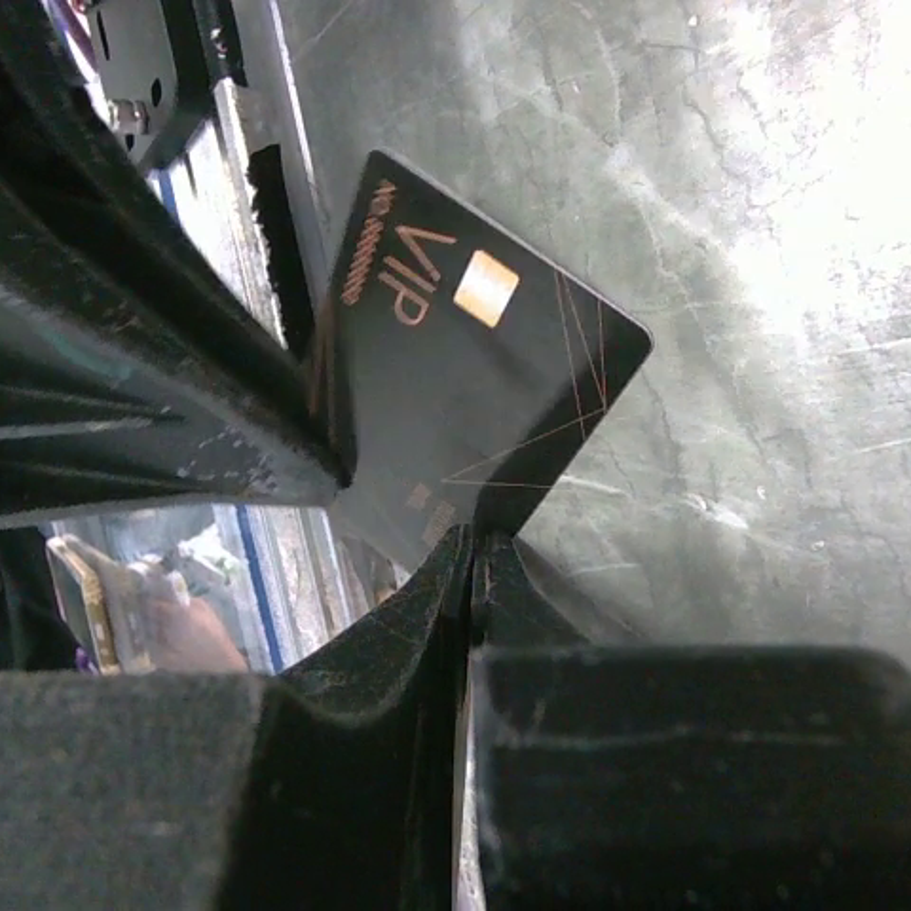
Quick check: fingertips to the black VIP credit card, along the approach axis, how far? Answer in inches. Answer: About 0.9 inches
